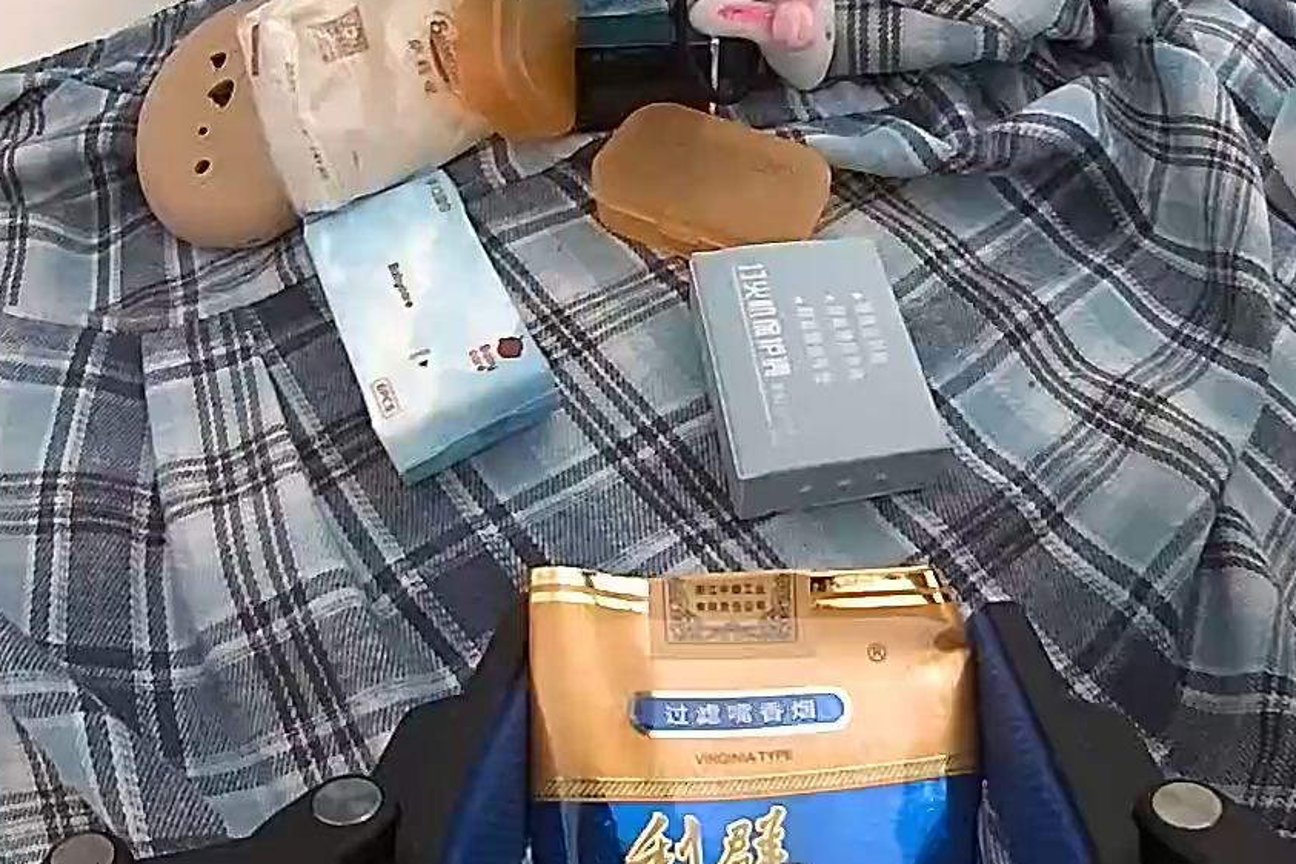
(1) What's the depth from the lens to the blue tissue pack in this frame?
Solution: 20.5 centimetres.
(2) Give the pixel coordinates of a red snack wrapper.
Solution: The camera can't see the red snack wrapper from here.
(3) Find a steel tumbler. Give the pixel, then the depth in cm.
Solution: No steel tumbler in view, so I can't say.
